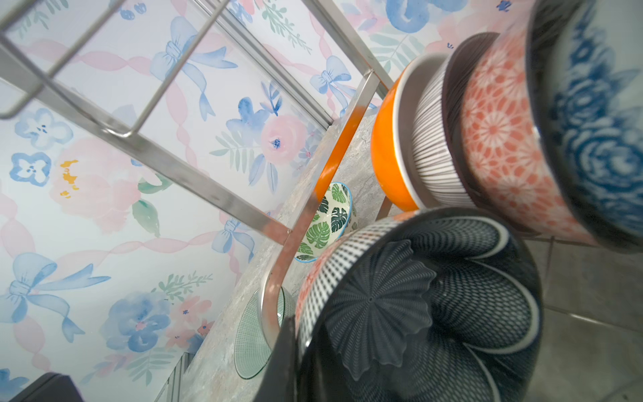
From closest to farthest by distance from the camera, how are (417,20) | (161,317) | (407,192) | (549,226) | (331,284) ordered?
1. (331,284)
2. (549,226)
3. (407,192)
4. (417,20)
5. (161,317)

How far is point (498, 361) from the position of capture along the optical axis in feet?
0.345

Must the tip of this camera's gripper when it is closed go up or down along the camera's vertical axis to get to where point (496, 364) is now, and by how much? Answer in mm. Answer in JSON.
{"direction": "down", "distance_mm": 21}

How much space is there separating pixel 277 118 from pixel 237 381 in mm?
562

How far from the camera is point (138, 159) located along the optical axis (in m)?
0.117

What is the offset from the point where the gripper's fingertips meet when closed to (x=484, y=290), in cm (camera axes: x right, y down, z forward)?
(8.8, -1.1, 1.3)

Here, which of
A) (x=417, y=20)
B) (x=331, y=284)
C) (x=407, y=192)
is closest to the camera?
(x=331, y=284)

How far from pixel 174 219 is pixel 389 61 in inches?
22.13

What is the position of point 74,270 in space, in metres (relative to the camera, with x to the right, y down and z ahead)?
(-0.491, 0.140, 0.482)

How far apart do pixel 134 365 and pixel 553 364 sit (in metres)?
0.780

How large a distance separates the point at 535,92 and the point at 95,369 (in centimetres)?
84.0

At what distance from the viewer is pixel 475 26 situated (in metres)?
0.278

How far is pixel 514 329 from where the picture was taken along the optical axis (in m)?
0.102

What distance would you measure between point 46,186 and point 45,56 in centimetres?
22.8

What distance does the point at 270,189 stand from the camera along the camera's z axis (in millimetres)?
655

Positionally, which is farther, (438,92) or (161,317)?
(161,317)

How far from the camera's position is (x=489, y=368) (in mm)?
107

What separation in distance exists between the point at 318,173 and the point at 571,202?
13.0cm

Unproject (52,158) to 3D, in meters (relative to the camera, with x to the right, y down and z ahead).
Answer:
(-0.489, -0.079, 0.439)

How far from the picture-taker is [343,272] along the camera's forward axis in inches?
2.77

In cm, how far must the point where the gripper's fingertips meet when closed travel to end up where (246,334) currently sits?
29.1

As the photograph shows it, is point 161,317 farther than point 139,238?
Yes

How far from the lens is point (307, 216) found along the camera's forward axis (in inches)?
6.62

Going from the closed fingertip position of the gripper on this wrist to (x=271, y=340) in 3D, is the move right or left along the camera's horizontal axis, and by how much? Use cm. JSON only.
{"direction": "left", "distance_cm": 2.1}

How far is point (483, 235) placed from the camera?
9.5cm

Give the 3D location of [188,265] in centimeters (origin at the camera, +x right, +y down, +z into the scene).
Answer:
(-29.8, 15.6, 58.5)

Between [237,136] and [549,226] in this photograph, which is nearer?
[549,226]
